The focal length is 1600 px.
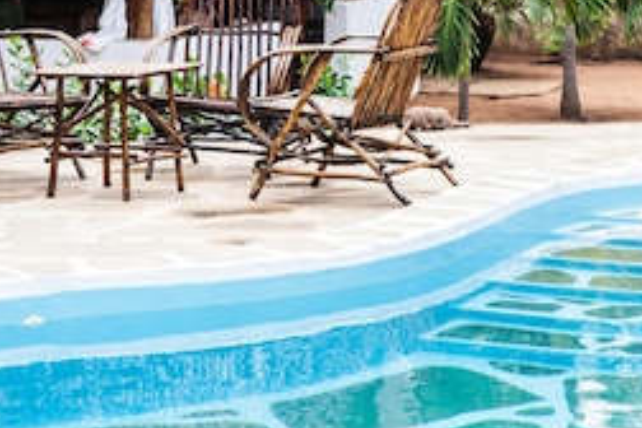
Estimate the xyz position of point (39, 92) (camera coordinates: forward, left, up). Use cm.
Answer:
(754, 131, 57)

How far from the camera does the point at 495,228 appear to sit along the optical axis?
20.5 ft

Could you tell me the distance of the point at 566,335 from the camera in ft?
16.4

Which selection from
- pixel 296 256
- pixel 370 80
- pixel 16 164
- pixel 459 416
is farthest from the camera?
pixel 16 164

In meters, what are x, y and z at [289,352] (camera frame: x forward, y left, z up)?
(4.81, 0.09, -0.41)

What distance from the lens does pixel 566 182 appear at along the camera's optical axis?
690cm

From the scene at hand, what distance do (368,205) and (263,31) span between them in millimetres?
2092

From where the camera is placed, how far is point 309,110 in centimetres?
675

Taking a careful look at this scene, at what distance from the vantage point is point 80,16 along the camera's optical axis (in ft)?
41.2

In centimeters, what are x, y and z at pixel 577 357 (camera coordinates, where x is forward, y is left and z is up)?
(474, -76, -43)

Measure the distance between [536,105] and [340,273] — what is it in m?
5.89

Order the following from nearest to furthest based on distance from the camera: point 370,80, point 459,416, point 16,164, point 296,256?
point 459,416 < point 296,256 < point 370,80 < point 16,164

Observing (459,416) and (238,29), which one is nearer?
(459,416)

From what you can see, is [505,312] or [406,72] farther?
[406,72]

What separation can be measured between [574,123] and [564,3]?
101 centimetres

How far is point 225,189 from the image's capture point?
22.8 feet

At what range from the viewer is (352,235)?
18.7 feet

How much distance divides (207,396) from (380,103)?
2.31 m

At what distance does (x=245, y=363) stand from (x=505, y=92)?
7421 millimetres

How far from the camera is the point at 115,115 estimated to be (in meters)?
8.71

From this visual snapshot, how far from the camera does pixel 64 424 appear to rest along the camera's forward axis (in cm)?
420

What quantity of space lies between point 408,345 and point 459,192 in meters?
1.79

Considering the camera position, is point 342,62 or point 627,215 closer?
point 627,215
